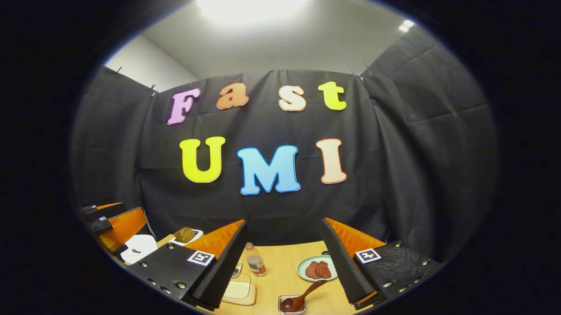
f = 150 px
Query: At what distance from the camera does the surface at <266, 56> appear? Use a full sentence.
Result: The scene depth at the surface at <266, 56> is 170.1 cm.
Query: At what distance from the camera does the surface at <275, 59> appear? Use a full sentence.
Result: The scene depth at the surface at <275, 59> is 176.0 cm.
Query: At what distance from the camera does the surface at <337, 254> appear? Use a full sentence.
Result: The scene depth at the surface at <337, 254> is 8.1 cm.
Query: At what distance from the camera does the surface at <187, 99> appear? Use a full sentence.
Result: The scene depth at the surface at <187, 99> is 86.1 cm.
